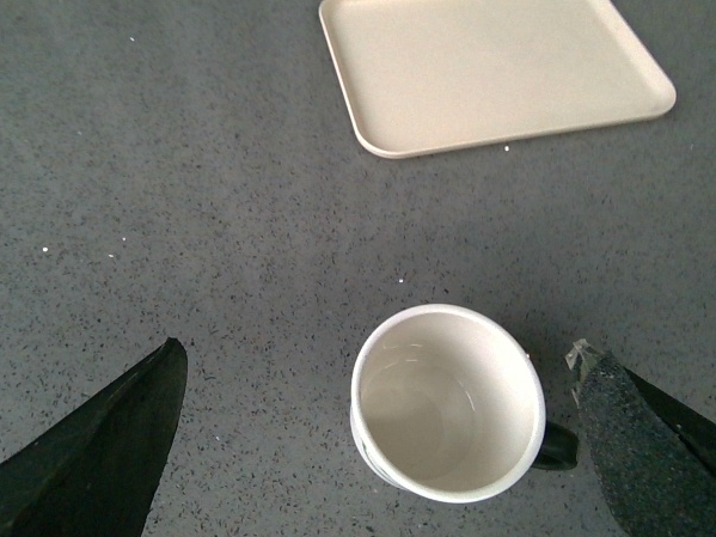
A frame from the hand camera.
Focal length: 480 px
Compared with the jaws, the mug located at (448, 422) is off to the right.
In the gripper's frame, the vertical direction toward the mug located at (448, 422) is down.
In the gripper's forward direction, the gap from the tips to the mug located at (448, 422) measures 13.2 centimeters.
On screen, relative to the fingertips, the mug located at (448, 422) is lower.
